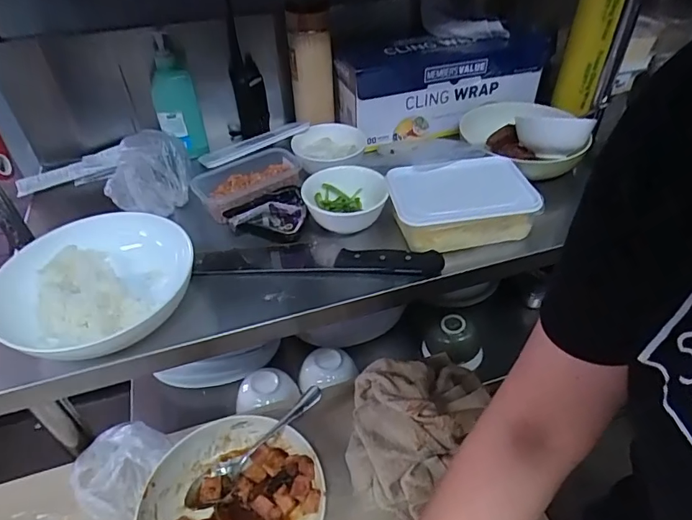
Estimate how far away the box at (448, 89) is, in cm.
83.0
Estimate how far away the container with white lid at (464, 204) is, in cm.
62.5
